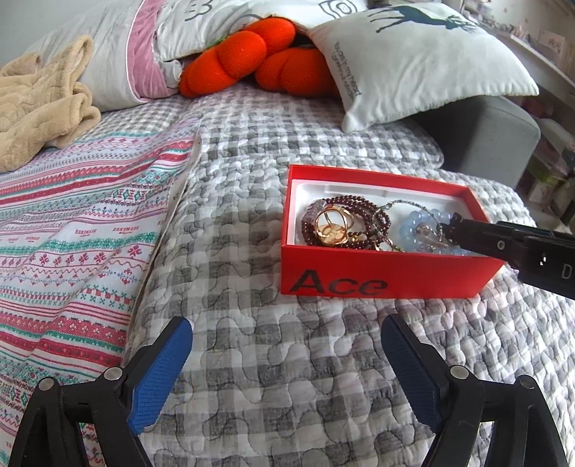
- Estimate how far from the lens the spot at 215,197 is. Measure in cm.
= 28.3
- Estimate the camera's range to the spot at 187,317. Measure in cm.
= 18.8
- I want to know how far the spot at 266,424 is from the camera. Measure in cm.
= 13.5
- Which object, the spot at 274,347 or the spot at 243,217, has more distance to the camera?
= spot at 243,217
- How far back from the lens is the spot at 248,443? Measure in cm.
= 12.5
